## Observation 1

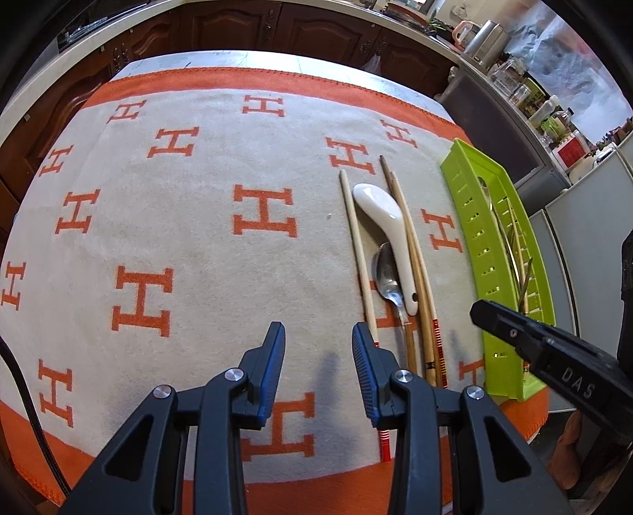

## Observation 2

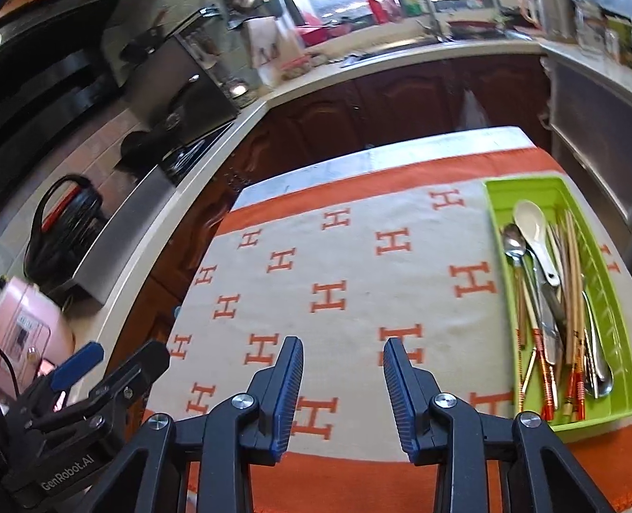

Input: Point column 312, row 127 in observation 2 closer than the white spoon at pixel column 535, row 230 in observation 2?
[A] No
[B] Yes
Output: A
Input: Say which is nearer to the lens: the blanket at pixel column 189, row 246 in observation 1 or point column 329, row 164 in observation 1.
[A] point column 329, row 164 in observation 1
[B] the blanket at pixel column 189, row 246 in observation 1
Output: B
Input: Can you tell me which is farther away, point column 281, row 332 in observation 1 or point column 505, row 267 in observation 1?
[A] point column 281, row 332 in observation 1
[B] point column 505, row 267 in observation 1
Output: B
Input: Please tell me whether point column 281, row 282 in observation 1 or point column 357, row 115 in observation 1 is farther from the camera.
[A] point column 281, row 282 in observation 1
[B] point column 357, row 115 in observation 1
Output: B
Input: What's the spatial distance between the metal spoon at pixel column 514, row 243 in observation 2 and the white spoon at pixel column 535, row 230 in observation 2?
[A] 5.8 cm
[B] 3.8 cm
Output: B
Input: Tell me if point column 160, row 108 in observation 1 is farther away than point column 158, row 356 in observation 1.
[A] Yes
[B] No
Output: A
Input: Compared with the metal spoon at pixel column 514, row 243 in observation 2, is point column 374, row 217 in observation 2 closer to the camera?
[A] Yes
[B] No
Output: B
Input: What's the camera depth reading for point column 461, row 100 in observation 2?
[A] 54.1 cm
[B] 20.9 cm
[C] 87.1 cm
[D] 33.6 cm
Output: C
